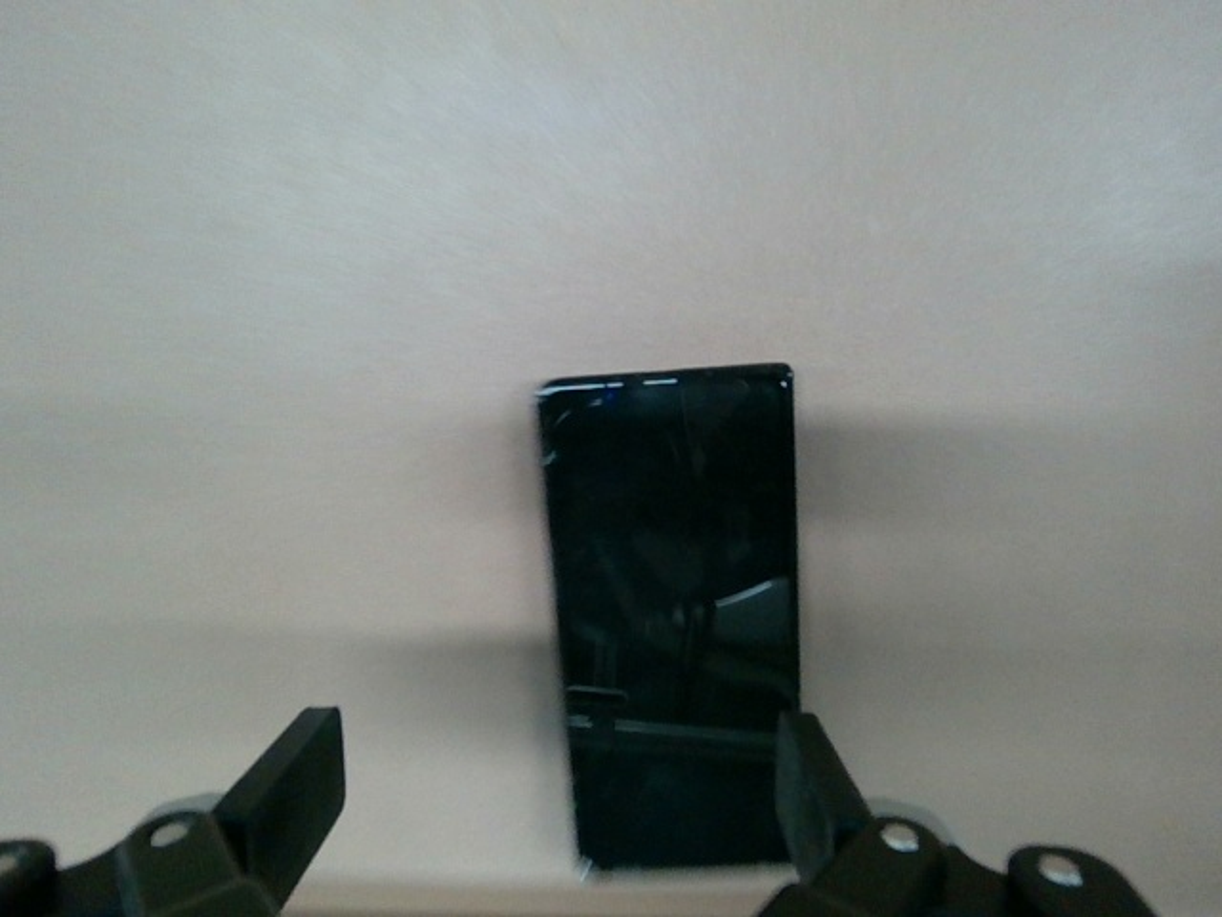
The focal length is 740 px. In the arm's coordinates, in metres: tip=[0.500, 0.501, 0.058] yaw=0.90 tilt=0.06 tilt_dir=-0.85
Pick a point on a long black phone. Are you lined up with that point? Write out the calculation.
Long black phone: pixel (674, 621)
Where the gripper would land: (578, 634)
Gap right in the picture ≈ 0.028 m
Gap up in the picture ≈ 0.005 m
Picture right, in the arm's axes = (cos(yaw), sin(yaw)) = (cos(0.90), sin(0.90)) = (0.622, 0.783)
Picture up, in the arm's axes = (-sin(yaw), cos(yaw)) = (-0.783, 0.622)
Move = gap right * picture right + gap up * picture up = 0.028 * (0.622, 0.783) + 0.005 * (-0.783, 0.622) = (0.014, 0.025) m
New position = tip + move = (0.500, 0.501) + (0.014, 0.025) = (0.514, 0.526) m
Length of the move = sqrt(0.014^2 + 0.025^2) = 0.029 m
Lined up (within 0.02 m)? 0.029 >= 0.02, so no
